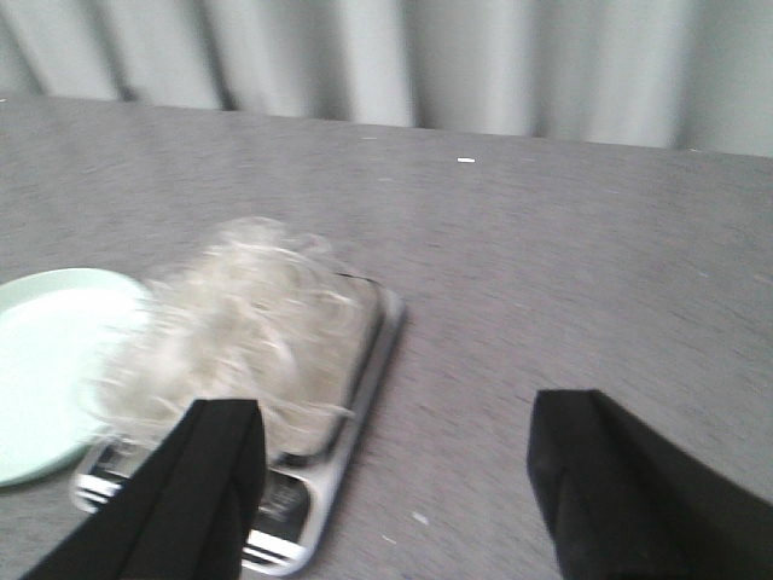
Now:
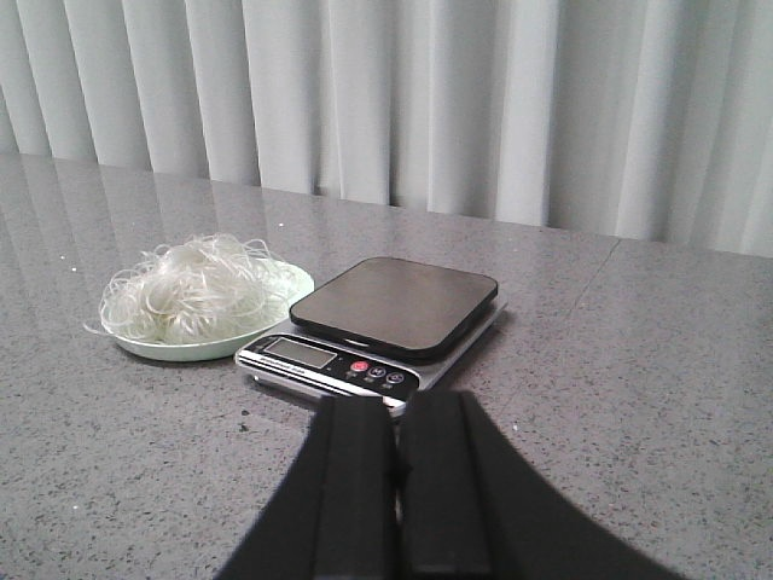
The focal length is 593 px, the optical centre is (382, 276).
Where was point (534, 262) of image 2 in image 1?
[409, 200]
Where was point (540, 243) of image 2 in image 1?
[412, 160]
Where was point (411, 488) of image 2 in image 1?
on the gripper
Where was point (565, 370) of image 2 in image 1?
[465, 399]
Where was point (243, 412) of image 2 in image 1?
hidden
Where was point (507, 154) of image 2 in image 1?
[357, 40]
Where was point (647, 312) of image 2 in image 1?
[541, 272]
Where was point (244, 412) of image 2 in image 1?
hidden
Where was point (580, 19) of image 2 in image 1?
out of view
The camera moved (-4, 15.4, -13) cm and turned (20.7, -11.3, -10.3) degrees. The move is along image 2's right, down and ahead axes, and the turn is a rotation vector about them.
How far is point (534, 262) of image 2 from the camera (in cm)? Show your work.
In image 1: (409, 200)
Lens distortion: small
Corrected for the turn = (409, 200) rotated by (-20.7, 11.3, 10.3) degrees = (525, 435)
Disparity in y = 435 - 262 = 173 px
Pixels from centre = 435 - 276 = 159 px
Depth = (focal length * move down - pixels from centre * move ahead) / disparity = (593 * 15.4 - 159 * (-13)) / 173 = (9132.2 - (-2067)) / 173 = 11199.2 / 173 = 64.7 cm
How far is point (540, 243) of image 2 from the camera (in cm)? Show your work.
In image 1: (412, 160)
Lens distortion: small
Corrected for the turn = (412, 160) rotated by (-20.7, 11.3, 10.3) degrees = (534, 394)
Disparity in y = 394 - 243 = 151 px
Pixels from centre = 394 - 276 = 118 px
Depth = (focal length * move down - pixels from centre * move ahead) / disparity = (593 * 15.4 - 118 * (-13)) / 151 = (9132.2 - (-1534)) / 151 = 10666.2 / 151 = 70.6 cm
